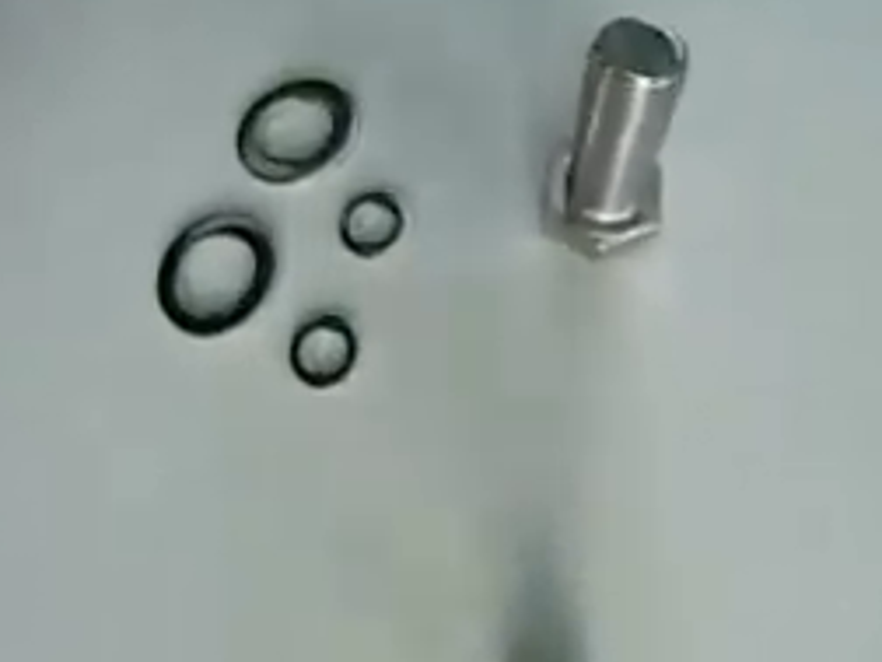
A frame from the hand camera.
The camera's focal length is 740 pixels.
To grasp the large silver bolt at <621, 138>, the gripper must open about 1.9 cm.
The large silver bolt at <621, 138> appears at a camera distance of 14.5 cm.
